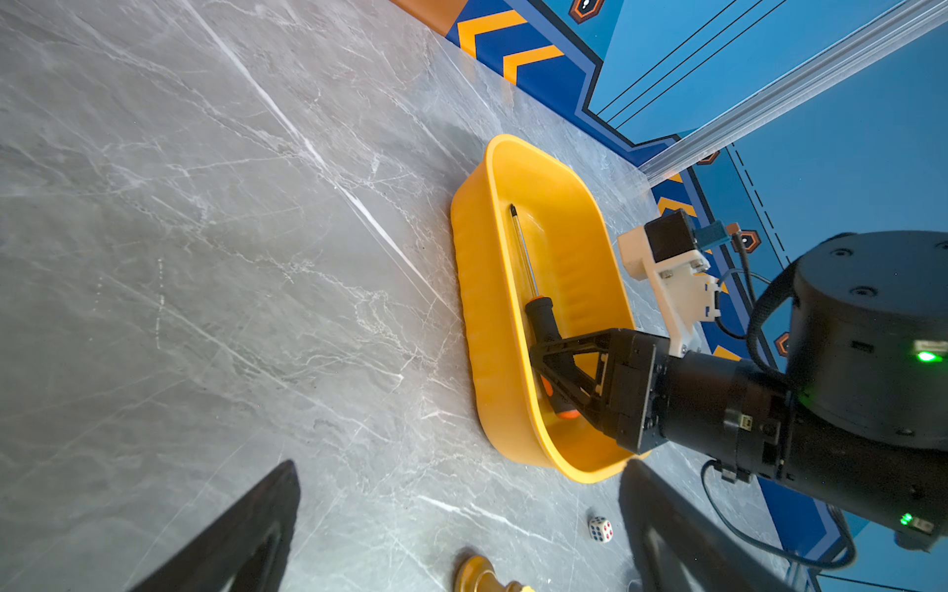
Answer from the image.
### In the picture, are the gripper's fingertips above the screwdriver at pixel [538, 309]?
No.

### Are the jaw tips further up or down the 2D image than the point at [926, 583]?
In the 2D image, the jaw tips appear further up.

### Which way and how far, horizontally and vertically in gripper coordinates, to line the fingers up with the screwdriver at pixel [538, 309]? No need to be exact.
Shift 7 centimeters right and 6 centimeters down.

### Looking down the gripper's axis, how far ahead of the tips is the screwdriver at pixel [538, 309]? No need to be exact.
20 centimeters forward.

